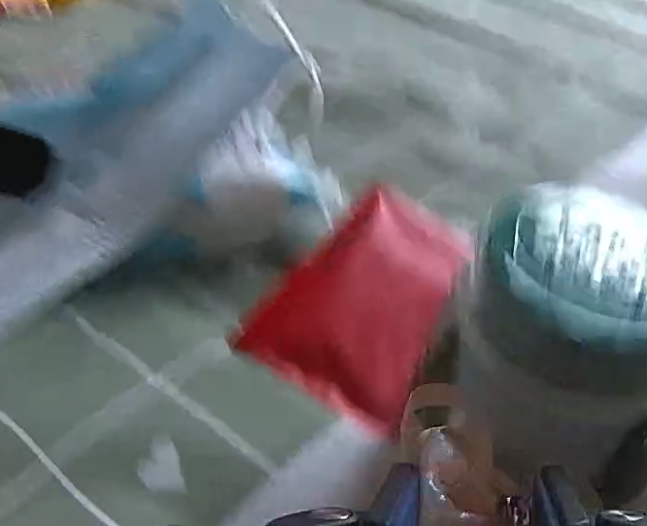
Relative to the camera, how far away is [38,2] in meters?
0.521

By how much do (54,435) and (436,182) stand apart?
227 millimetres

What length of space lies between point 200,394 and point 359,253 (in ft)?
0.279

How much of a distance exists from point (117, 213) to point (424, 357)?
100 millimetres

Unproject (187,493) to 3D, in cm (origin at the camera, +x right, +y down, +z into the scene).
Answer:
(-4.1, 6.4, 19.7)

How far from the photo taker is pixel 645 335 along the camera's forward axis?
0.542ft

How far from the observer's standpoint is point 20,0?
514 mm

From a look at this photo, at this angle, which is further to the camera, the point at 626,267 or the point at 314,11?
the point at 314,11

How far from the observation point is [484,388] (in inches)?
7.42

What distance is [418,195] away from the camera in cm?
34.6

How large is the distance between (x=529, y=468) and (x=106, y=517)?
0.119m

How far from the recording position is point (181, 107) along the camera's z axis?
8.38 inches

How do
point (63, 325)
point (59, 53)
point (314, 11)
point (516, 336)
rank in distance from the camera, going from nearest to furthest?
point (516, 336) → point (63, 325) → point (59, 53) → point (314, 11)

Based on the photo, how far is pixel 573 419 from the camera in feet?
0.585

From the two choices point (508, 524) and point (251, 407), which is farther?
point (251, 407)

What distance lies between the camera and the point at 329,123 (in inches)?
15.66

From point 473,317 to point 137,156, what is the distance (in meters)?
0.108

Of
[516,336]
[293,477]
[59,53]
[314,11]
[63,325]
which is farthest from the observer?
[314,11]

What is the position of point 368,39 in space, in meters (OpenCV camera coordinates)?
(0.030, -0.171, 0.538)

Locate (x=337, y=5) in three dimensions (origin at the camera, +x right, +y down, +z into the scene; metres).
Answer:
(0.006, -0.224, 0.606)

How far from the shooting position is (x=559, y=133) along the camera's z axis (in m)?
0.444

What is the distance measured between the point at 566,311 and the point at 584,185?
23.4cm

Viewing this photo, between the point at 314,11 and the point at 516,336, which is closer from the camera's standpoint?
the point at 516,336
